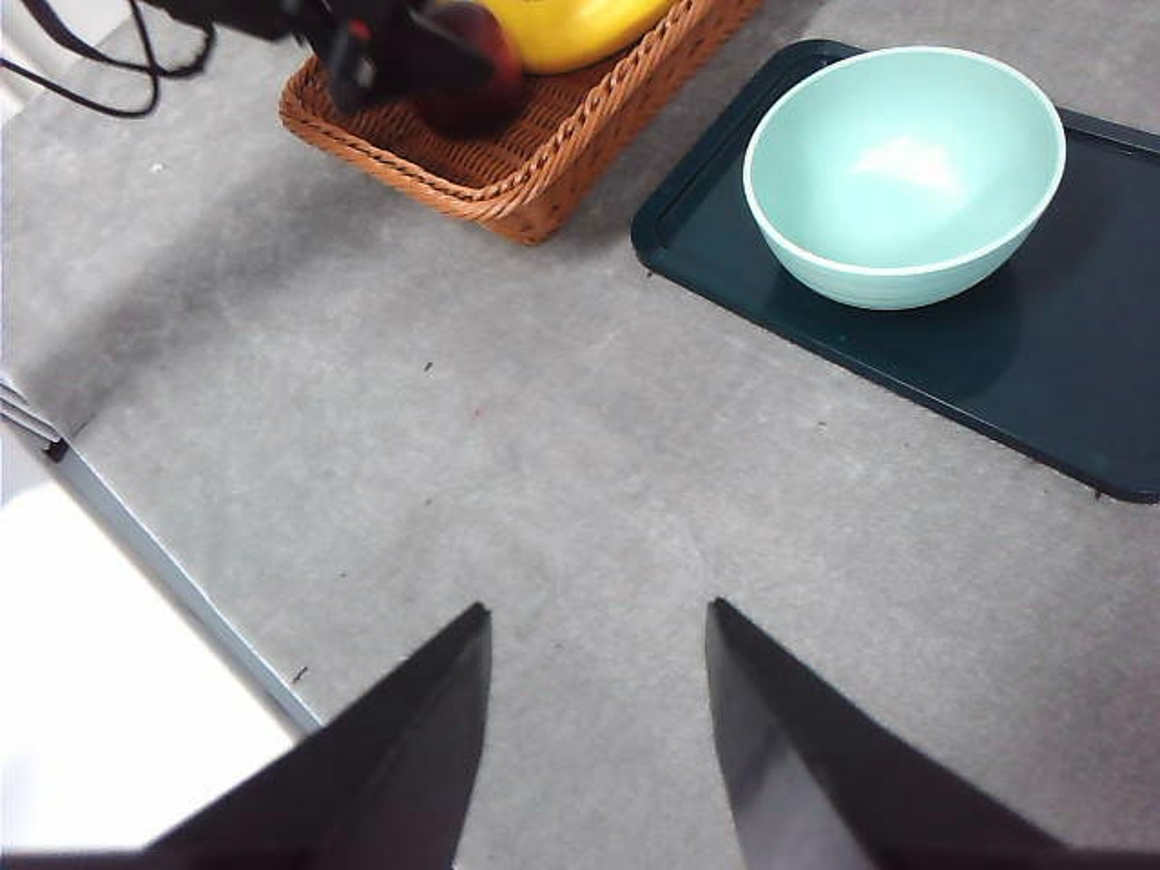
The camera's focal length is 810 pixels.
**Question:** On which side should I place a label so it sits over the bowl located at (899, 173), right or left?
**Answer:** Right.

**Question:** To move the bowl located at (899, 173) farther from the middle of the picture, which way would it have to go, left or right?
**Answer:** Right.

